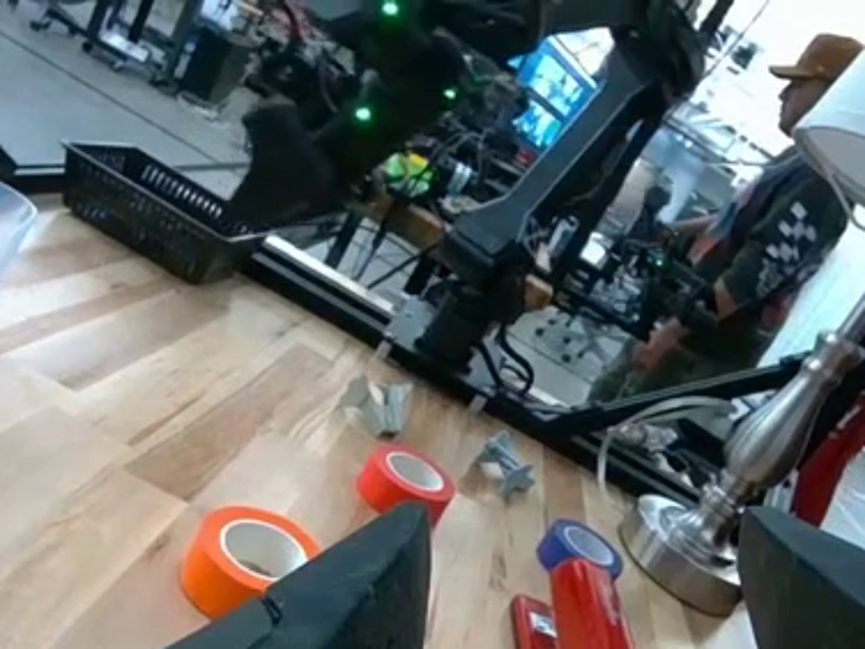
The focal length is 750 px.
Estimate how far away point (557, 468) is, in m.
0.758
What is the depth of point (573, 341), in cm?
358.4
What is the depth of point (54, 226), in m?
0.591
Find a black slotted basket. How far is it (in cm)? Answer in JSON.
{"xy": [129, 194], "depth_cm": 60.7}
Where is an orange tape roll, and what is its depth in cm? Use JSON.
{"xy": [251, 544], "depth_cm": 36.4}
